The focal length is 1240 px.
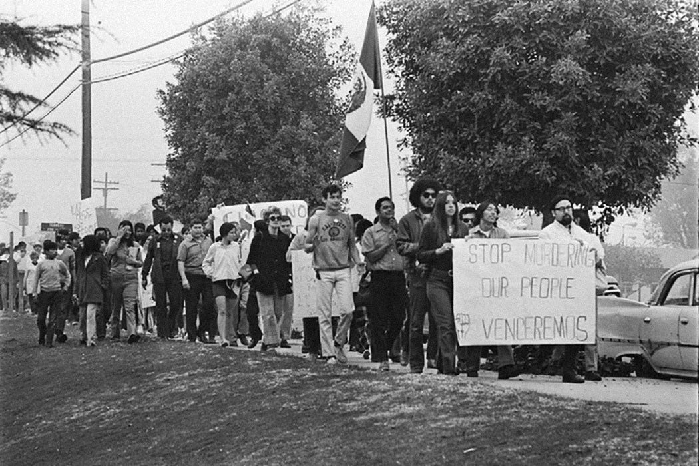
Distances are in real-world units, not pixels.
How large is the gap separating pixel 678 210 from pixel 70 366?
66.6 meters

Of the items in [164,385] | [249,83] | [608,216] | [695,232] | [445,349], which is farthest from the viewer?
[249,83]

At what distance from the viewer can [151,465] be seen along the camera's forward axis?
10242 millimetres

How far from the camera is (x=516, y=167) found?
22.1m

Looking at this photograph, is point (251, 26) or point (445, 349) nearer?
point (445, 349)

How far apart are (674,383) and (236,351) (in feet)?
18.4

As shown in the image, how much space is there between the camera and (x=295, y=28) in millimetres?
35000

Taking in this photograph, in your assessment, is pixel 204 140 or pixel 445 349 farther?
pixel 204 140

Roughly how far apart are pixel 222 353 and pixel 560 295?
501 cm

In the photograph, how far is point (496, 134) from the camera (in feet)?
75.2

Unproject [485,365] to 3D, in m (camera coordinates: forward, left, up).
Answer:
(13.06, -1.44, -1.40)

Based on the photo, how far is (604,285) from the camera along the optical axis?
1192 cm

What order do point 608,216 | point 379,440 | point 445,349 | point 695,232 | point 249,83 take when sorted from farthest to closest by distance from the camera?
point 249,83 > point 608,216 > point 445,349 > point 379,440 > point 695,232

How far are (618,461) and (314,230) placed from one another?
6.28 metres

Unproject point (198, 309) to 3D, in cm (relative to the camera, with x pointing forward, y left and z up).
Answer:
(1817, 222, -113)

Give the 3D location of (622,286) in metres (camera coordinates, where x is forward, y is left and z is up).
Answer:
(79.06, -17.49, -3.43)

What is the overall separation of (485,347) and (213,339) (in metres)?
5.19

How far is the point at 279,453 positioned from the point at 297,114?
84.0 feet

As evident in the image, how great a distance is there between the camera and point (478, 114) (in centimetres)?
2250

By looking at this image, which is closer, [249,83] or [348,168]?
[348,168]

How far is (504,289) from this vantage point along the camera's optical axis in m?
11.5

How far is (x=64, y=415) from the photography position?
13906 mm

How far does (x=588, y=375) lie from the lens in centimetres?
1163
